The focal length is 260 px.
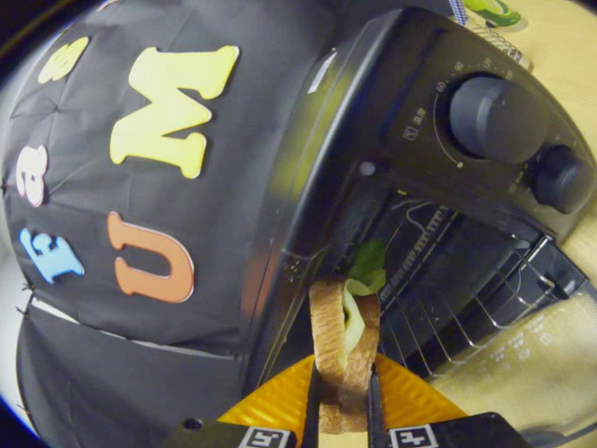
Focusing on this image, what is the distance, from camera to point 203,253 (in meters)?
0.639

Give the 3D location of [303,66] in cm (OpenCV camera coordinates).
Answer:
(-0.8, -37.8, 45.2)

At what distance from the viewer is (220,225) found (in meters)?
0.608

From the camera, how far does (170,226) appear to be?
2.014ft

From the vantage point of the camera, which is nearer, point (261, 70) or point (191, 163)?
point (261, 70)

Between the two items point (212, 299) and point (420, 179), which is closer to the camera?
point (420, 179)

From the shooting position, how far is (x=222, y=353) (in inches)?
31.58

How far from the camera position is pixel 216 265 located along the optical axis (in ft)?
2.136

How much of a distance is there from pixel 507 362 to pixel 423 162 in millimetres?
199

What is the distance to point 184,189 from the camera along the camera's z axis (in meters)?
0.578

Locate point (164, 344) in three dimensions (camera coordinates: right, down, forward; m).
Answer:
(-0.530, 0.484, 0.795)

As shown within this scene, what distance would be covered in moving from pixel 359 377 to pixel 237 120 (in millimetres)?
554

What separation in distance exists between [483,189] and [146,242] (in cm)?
74.1

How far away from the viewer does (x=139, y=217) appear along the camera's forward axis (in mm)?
609

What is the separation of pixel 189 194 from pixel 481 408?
66.9 centimetres

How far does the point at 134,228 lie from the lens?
62.1cm

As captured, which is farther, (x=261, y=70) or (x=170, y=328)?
(x=170, y=328)

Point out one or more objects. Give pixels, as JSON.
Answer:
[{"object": "wire rack", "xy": [459, 281]}, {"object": "orange ridged plate", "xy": [271, 400]}, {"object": "black toaster oven", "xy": [385, 116]}, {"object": "sandwich", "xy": [339, 338]}]
